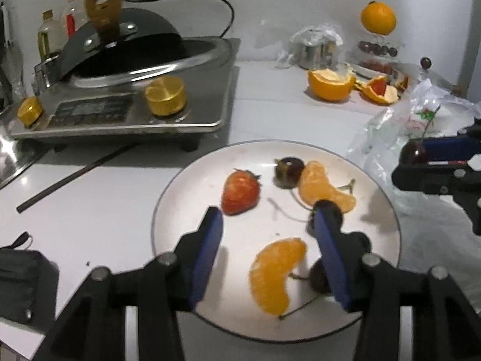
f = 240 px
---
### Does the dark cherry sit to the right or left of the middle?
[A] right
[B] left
A

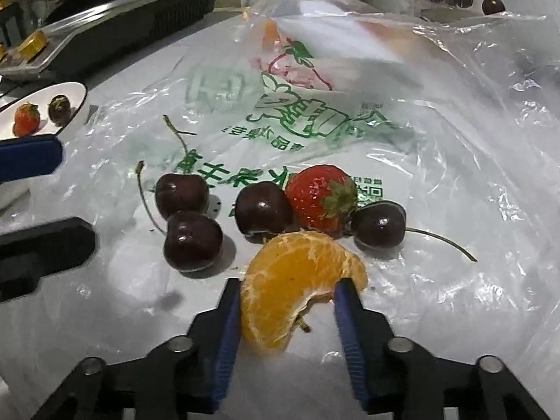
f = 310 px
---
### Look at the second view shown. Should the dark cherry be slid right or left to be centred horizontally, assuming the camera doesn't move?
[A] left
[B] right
B

